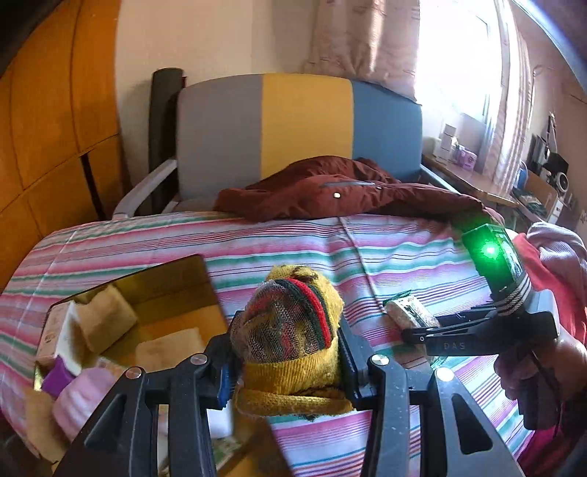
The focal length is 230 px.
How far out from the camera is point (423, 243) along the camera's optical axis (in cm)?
39.2

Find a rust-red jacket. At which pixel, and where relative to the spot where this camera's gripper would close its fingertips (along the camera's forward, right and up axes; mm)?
(330,190), offset (265, 76, 155)

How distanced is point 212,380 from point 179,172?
3.270 ft

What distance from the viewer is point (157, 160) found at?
871 mm

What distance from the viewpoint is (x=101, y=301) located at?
0.652 ft

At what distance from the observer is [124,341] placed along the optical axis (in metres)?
0.214

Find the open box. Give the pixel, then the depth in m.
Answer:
(146,304), 0.260 m

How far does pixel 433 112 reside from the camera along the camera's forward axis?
0.951 metres

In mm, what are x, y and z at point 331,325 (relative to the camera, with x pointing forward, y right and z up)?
(82, 17, -26)

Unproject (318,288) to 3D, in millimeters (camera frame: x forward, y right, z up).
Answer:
(86, 12, -12)

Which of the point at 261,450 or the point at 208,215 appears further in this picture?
the point at 208,215

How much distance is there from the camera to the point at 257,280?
0.305 m

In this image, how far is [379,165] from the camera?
2.876 ft

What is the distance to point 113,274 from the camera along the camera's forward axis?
30.2 centimetres

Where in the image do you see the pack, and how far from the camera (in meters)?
[407,311], 0.243 meters

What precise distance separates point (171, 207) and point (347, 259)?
0.851m

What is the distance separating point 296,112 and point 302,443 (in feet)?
3.169

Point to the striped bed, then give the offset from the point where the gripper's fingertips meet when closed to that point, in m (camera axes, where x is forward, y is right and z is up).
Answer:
(366, 249), offset (0.233, 0.132, 0.046)

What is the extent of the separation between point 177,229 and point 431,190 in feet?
1.795

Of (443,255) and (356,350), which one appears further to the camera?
(443,255)

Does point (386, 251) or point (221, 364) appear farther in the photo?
point (386, 251)
